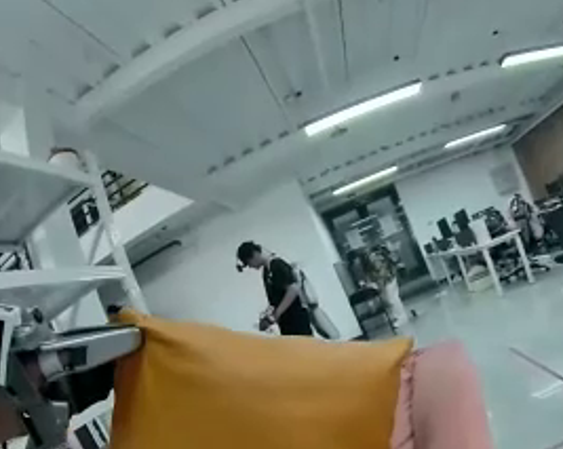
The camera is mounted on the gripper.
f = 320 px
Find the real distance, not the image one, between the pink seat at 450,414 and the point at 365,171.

About 15.9 ft.

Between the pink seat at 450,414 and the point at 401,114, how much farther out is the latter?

About 12.5 ft.

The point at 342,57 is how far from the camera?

About 9.4 ft.

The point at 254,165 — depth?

About 13.0 ft.

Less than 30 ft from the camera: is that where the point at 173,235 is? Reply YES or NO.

YES.

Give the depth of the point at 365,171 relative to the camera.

About 16.4 ft.

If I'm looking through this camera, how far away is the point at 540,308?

About 7.6 ft.

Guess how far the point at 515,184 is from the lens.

About 14.7 ft.

